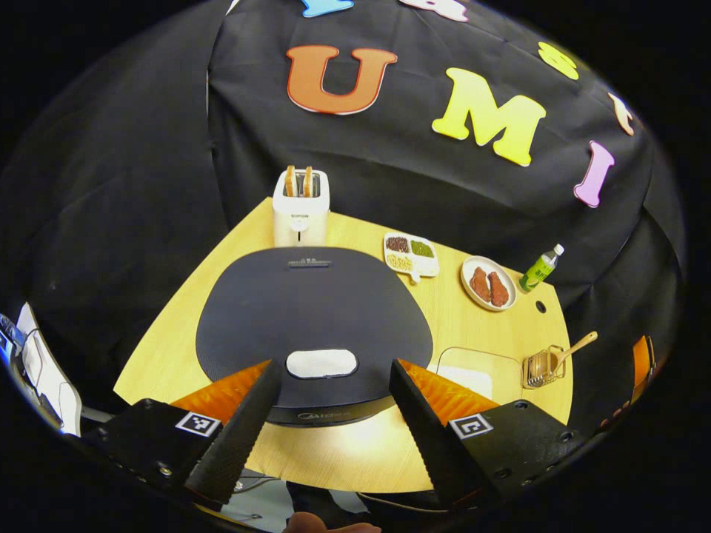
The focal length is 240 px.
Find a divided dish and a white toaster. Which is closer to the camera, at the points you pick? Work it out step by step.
Divided dish: at (411, 255), depth: about 60.5 cm
White toaster: at (300, 208), depth: about 44.6 cm
Comparison: 44.6 < 60.5
Answer: white toaster
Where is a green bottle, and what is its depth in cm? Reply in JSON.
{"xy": [541, 267], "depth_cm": 50.4}
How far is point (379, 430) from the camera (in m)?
0.298
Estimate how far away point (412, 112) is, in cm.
48.9
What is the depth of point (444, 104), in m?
0.450
